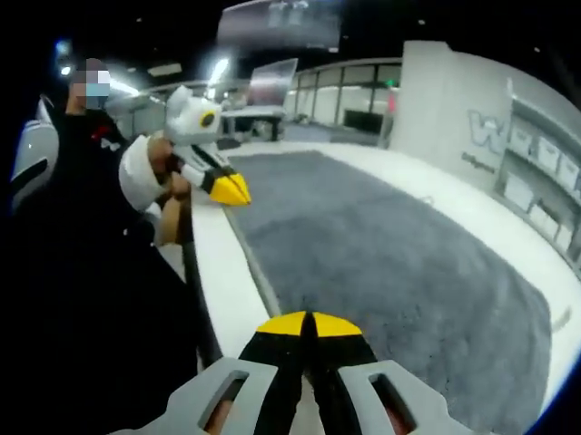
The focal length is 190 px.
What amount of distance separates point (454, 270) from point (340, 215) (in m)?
0.16

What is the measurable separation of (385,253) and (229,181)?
0.20 metres

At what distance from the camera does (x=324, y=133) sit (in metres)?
2.06

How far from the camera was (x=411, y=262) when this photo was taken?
0.575 ft

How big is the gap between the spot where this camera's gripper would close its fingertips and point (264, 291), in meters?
0.04

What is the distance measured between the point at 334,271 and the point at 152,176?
297mm

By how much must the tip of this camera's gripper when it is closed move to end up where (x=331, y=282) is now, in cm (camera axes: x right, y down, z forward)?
(1.2, -1.0, 2.0)

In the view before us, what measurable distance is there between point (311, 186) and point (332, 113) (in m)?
4.57

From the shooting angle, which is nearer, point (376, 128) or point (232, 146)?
point (232, 146)

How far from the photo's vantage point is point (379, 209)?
10.80 inches

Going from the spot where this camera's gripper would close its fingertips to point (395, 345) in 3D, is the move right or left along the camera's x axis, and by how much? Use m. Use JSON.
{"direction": "right", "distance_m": 0.051}

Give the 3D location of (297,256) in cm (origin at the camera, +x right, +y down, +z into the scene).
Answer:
(-0.4, 2.8, 17.0)

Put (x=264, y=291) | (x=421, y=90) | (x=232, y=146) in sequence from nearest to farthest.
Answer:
(x=264, y=291), (x=232, y=146), (x=421, y=90)

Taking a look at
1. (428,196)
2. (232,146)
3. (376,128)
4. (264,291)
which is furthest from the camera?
(376,128)

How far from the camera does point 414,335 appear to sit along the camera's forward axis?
105 mm

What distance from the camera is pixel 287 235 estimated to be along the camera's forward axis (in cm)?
19.7

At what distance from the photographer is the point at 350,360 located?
6.1 cm

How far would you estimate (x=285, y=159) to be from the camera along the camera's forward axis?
471 mm

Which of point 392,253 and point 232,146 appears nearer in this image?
point 392,253

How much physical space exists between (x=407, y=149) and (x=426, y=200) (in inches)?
102.58

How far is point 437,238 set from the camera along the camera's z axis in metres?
0.22

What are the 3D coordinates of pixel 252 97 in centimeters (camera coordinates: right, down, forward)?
(-24.3, -63.4, 77.4)

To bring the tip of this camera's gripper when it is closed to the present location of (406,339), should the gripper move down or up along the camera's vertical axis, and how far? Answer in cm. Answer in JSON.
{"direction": "down", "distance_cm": 2.4}

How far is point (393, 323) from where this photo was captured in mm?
115

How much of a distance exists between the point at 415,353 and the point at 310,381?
7.3 centimetres

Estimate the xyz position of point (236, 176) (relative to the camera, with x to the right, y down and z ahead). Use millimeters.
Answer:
(-91, -69, 251)

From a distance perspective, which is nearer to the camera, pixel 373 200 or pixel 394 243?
pixel 394 243
